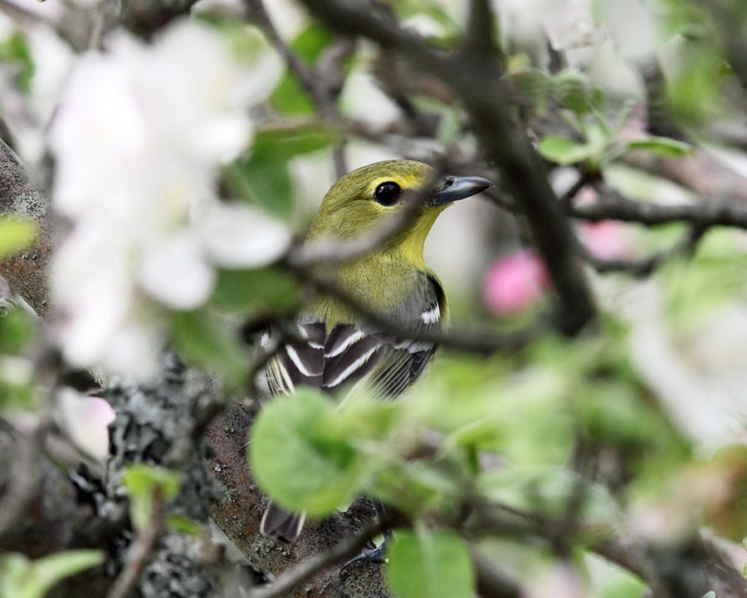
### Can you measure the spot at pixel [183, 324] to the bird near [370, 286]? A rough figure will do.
19 cm

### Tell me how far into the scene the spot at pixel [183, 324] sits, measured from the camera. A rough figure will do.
15 cm

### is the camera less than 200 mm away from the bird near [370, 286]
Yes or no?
No

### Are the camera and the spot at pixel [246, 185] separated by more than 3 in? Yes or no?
Yes

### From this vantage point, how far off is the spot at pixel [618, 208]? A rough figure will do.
28 cm

